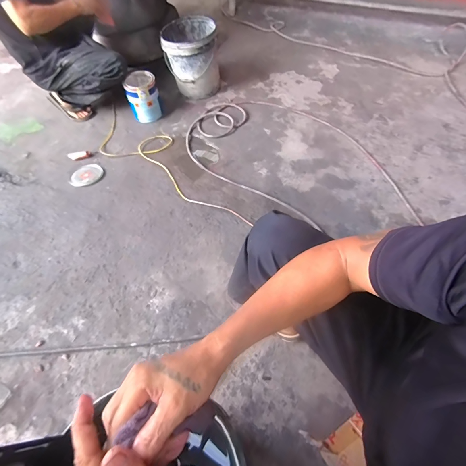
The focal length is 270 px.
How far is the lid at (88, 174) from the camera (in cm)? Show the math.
Edge pixels: (69, 183), (102, 168)
True size ≈ 17.6 cm
Size in pixels = sqrt((102 - 69)^2 + (183 - 168)^2) = 36 px
Depth = focal length * true size / size in pixels = 270 * 17.6 / 36 = 132.0 cm
